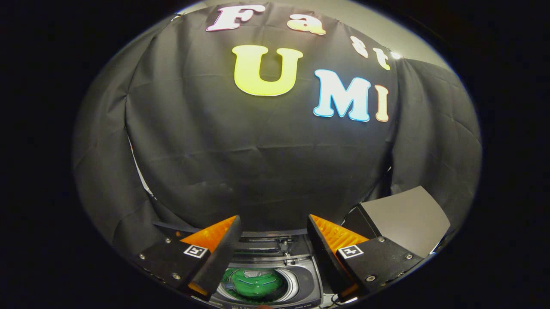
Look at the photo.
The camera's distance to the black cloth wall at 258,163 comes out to 668 millimeters.
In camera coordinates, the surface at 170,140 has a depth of 450 millimeters.
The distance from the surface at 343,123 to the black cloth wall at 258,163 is 507 millimeters.
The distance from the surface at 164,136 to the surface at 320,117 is 717 millimeters.
